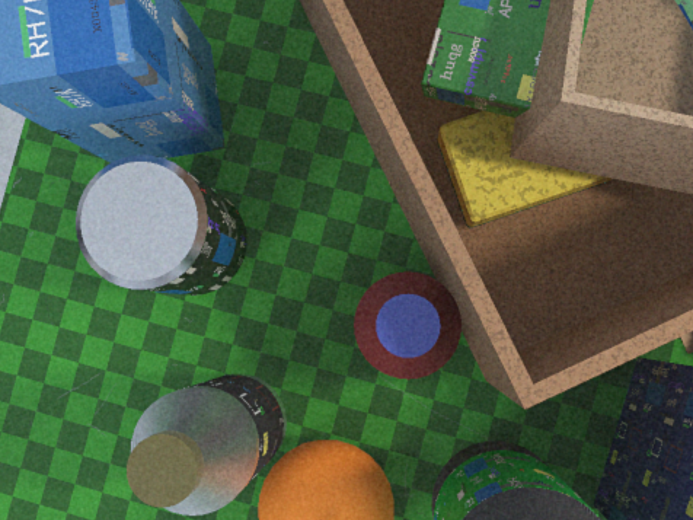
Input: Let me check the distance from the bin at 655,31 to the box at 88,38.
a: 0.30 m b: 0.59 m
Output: a
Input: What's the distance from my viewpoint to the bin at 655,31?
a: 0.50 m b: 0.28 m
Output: a
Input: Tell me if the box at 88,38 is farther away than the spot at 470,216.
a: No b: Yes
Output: a
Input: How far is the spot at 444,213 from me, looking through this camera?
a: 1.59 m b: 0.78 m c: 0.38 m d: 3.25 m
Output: c
